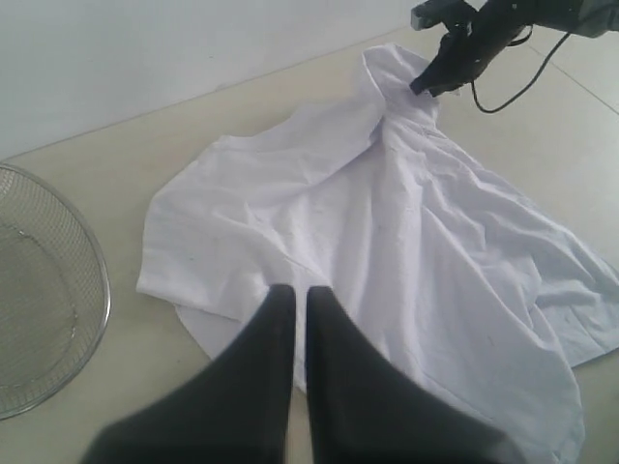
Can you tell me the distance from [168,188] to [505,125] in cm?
57.0

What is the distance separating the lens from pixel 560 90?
0.895 metres

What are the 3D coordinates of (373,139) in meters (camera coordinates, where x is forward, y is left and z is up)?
(0.751, -0.103, 0.112)

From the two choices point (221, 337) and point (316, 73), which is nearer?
point (221, 337)

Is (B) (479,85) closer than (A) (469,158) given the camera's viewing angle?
No

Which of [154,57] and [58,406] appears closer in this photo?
[58,406]

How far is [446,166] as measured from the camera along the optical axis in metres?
0.733

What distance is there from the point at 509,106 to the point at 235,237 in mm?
561

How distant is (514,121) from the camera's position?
831 millimetres

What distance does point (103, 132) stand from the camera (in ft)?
2.274

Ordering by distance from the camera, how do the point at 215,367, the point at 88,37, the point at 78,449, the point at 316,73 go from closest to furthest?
the point at 215,367 < the point at 78,449 < the point at 88,37 < the point at 316,73

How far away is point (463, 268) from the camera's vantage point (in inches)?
24.75

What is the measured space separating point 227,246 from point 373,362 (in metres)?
0.526

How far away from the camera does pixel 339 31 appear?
827 mm

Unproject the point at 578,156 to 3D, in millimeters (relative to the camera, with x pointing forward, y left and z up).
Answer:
(799, -449, 91)

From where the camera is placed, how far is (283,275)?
0.570m

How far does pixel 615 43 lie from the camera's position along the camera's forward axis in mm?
1020

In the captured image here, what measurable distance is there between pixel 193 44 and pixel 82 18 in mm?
154

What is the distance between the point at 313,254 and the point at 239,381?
540 millimetres

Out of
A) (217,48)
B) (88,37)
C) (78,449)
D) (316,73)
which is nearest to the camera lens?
(78,449)

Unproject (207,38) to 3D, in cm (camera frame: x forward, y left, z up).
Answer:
(67.6, 14.3, 24.4)

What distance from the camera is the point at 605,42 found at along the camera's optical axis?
1021 millimetres

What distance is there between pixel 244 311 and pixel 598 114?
0.737 m
